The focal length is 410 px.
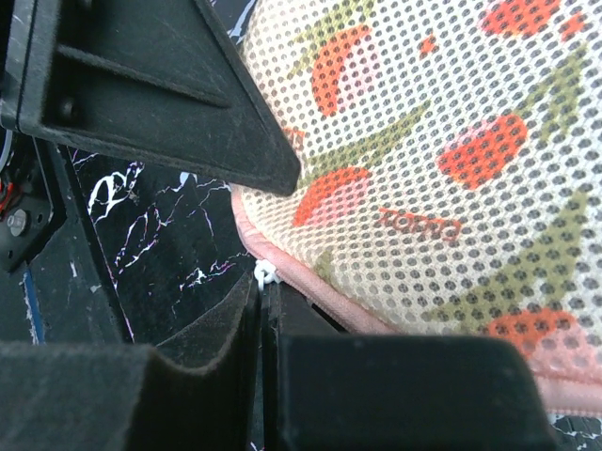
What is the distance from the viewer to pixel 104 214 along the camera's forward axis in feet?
0.789

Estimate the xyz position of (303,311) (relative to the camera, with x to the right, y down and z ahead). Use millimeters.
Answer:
(1, 21, 100)

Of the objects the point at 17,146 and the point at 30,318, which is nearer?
the point at 30,318

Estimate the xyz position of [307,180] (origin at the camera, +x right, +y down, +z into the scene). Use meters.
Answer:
(0.002, -0.015, 0.139)

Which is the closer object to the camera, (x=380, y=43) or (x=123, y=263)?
(x=380, y=43)

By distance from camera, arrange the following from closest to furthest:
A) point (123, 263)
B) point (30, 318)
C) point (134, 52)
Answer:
point (134, 52) → point (123, 263) → point (30, 318)

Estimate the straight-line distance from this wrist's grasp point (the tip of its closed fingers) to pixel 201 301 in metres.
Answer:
0.055

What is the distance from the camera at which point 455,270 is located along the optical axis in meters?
0.108

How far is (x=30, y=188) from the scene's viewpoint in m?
0.283

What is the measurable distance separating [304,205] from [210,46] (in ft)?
0.186

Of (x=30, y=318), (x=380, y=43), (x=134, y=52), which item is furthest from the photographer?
(x=30, y=318)

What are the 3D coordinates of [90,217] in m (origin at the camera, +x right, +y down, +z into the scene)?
(-0.130, -0.005, 0.247)

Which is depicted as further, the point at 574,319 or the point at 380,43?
the point at 380,43

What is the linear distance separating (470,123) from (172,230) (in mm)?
150

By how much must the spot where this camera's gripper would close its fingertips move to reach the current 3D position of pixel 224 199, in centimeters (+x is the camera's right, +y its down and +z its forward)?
(-2.3, -3.1, 4.7)

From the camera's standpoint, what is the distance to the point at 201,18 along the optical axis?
12.0 centimetres

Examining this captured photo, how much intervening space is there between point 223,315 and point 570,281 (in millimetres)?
82

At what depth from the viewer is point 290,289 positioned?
0.117 meters

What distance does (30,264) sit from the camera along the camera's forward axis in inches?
10.90

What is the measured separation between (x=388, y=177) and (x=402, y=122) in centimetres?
1.9

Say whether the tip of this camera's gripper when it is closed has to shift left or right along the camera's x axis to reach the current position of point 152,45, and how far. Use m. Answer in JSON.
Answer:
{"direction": "left", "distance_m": 0.030}

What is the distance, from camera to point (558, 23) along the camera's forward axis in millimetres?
112

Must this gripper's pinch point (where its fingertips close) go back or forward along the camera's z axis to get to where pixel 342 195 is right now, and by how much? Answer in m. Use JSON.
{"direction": "back", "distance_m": 0.018}

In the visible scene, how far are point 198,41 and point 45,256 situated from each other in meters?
0.219

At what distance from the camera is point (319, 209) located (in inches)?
5.20

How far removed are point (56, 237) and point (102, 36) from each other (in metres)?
0.196

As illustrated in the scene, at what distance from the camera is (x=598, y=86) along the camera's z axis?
10.5 cm
